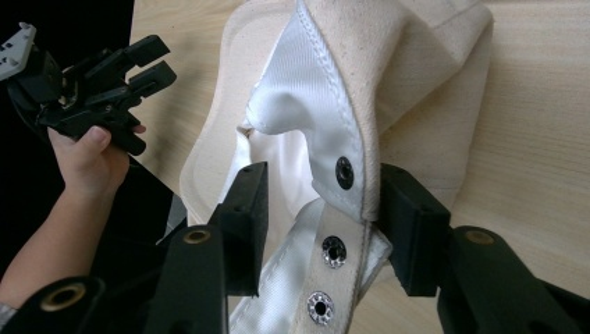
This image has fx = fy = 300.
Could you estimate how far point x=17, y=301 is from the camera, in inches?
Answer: The depth is 15.0 inches.
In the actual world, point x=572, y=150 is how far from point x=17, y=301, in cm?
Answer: My estimate is 56.3 centimeters.
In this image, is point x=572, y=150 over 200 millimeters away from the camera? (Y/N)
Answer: N
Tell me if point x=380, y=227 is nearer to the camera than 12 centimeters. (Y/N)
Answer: Y
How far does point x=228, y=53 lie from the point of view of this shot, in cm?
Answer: That's 29.5 centimeters.
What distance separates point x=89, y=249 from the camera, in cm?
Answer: The camera is 40.5 centimeters from point x=89, y=249.
